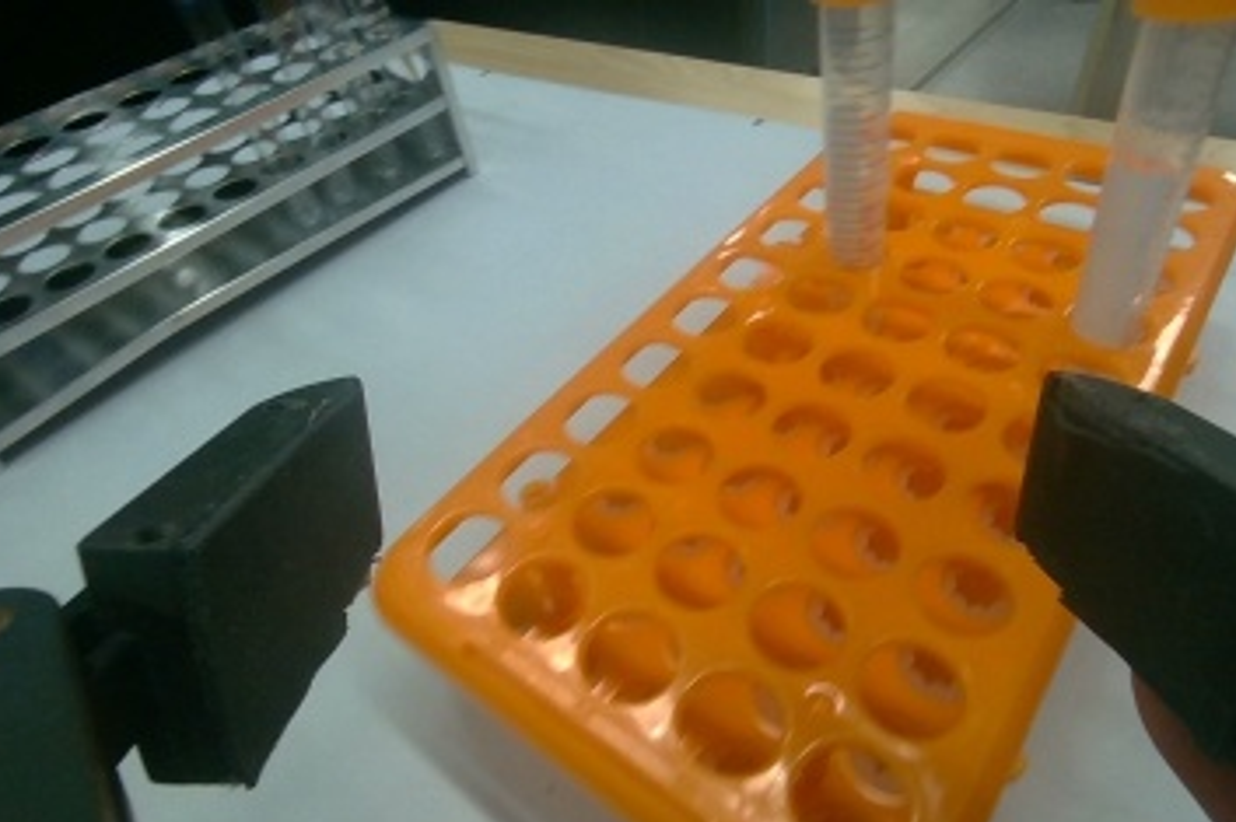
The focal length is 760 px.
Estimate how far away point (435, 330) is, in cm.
30.1
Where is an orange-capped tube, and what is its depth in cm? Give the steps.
Position in the image: (856, 141)
Edges: (824, 134), (887, 134)
Span in pixels = 887 - 824 = 63 px
True span ~ 1.5 cm
Depth = focal length * true span / span in pixels = 760 * 1.5 / 63 = 18.1 cm
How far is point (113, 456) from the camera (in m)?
0.273
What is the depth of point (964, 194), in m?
0.235
